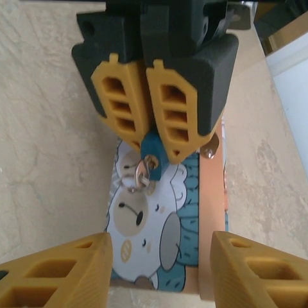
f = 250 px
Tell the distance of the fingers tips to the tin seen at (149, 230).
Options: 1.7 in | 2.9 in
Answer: 1.7 in
